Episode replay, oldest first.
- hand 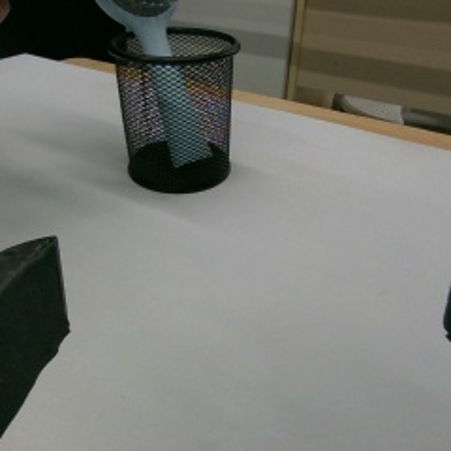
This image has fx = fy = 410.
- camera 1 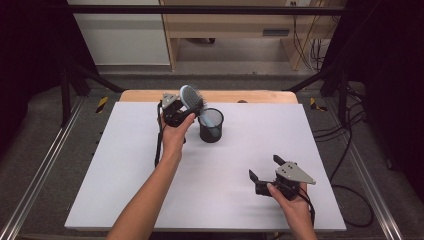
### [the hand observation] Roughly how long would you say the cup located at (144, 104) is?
12.5 cm

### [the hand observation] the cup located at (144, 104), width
7.6 cm

